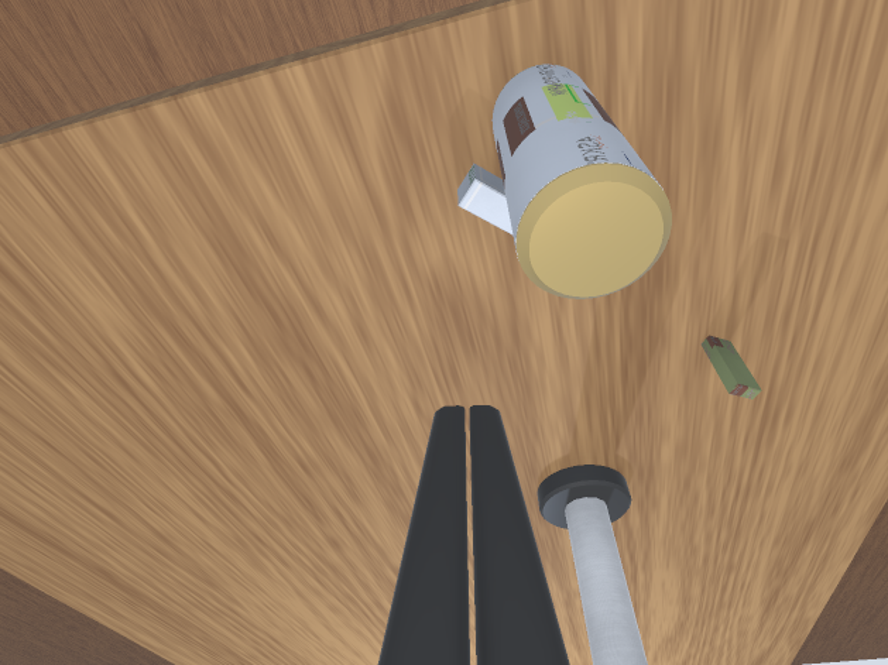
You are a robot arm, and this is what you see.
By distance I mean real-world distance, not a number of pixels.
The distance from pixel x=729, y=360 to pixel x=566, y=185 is 264mm.
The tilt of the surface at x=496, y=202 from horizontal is 1 deg.
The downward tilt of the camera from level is 49 deg.
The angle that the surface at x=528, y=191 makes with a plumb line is 1 deg.
